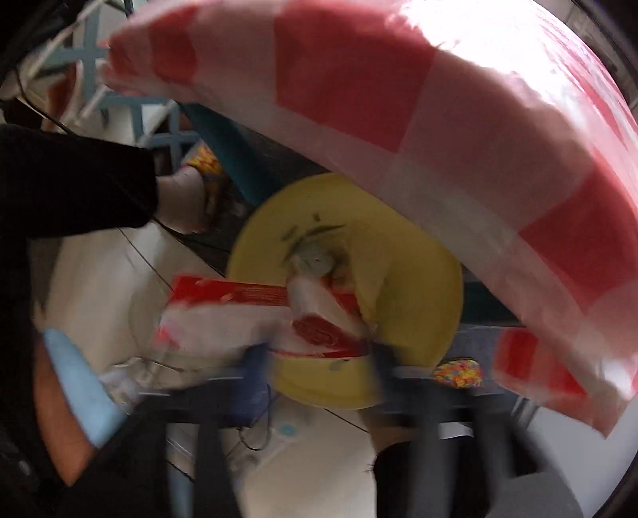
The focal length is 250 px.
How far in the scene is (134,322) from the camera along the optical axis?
18.39 inches

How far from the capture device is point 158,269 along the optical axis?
0.488 metres

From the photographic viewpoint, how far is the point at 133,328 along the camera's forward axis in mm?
465

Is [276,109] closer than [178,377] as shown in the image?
Yes

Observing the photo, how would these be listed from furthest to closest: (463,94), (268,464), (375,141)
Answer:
(268,464)
(375,141)
(463,94)

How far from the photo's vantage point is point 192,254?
0.483 meters

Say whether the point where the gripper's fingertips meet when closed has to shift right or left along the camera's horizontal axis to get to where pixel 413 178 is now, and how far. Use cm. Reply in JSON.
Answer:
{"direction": "right", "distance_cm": 2.6}

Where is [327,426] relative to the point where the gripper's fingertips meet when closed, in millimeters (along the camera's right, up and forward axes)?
(16, -274, 279)

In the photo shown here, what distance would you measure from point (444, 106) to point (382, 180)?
0.032 m

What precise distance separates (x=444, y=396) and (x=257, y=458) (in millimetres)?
527

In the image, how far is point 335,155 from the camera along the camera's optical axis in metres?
0.072

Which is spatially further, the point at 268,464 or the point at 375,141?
the point at 268,464

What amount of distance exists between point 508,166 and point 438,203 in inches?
1.00

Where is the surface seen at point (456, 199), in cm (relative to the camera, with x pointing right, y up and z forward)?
(3.9, 1.9, 6.0)

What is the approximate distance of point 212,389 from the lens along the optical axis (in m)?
0.072

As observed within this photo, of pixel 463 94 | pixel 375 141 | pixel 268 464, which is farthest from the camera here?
pixel 268 464

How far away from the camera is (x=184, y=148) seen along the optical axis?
485mm

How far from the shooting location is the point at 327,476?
0.382m

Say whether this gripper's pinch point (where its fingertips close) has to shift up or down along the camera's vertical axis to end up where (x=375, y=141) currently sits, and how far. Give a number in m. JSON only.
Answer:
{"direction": "up", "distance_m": 0.071}

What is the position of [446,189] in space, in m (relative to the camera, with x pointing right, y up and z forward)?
(0.036, 0.022, 0.060)

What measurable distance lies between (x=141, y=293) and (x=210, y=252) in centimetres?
22.2

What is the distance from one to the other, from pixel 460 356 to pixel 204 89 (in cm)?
52.7

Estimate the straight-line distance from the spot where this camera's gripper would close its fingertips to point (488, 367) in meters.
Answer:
0.467

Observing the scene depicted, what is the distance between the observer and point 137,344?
45.8 cm

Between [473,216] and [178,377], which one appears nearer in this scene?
[473,216]

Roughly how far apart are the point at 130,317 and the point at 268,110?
2.066 feet

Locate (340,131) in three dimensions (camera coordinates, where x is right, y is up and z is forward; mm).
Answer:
(6, 40, 64)
